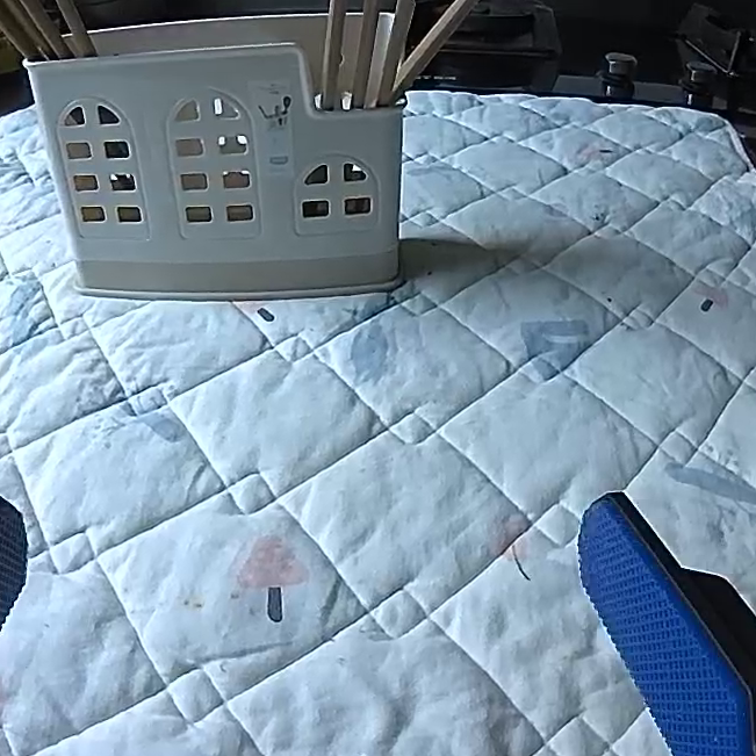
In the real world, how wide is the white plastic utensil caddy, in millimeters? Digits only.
186
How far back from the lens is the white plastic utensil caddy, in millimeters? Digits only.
364
